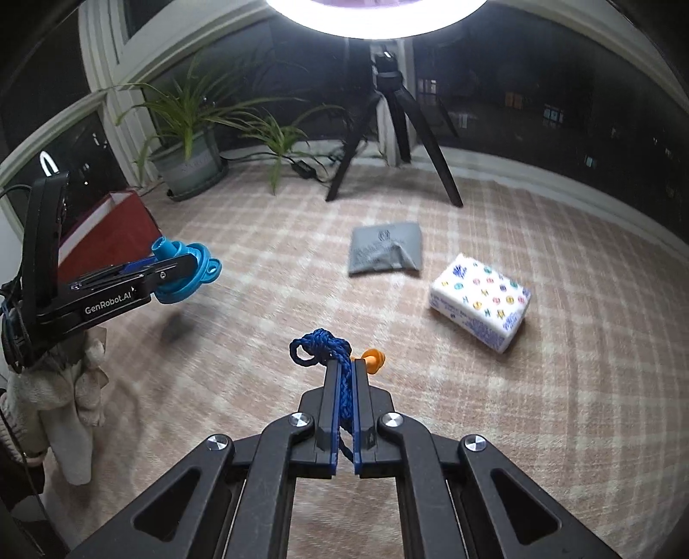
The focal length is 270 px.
point <279, 162> depth estimate: 36.0 centimeters
point <450, 250> depth (from camera): 25.4 centimeters
camera range to point <268, 293>: 24.5 centimeters
point <156, 465> camera distance: 14.4 centimeters
point <274, 347> z distance from camera: 20.8 centimeters
distance camera to point <409, 364>: 18.6 centimeters
